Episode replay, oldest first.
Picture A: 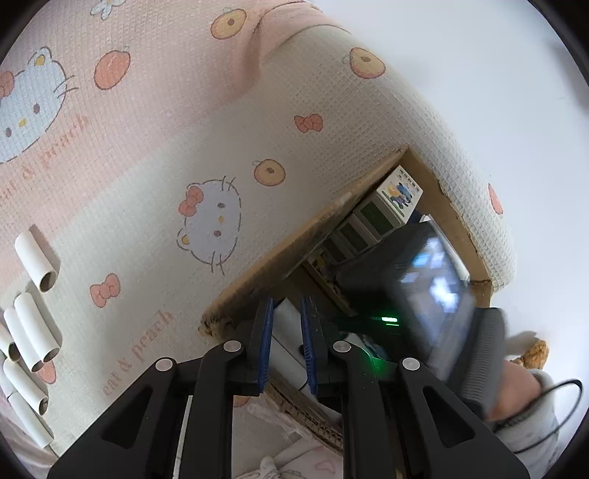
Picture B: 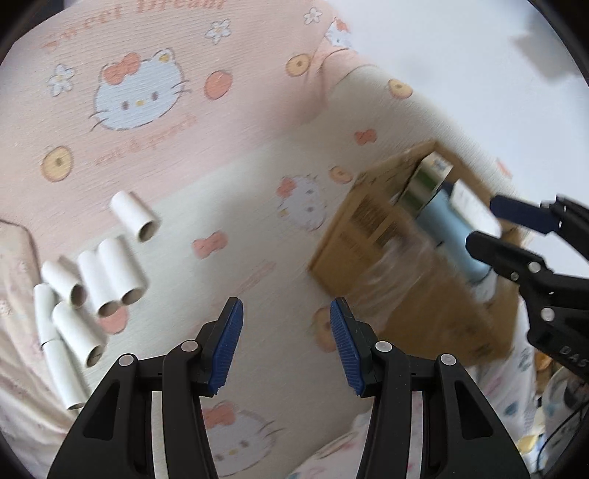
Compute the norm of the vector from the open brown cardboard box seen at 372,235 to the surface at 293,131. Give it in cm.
42.9 cm
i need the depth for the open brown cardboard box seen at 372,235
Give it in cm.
20.8 cm
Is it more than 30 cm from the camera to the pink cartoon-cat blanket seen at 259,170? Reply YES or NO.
YES
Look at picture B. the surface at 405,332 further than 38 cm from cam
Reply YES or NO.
NO
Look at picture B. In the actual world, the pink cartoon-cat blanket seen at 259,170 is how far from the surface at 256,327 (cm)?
31.2 cm
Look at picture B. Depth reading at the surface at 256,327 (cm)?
29.3 cm
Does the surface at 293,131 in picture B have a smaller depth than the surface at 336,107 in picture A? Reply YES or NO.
NO
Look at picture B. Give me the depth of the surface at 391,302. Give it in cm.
22.9 cm
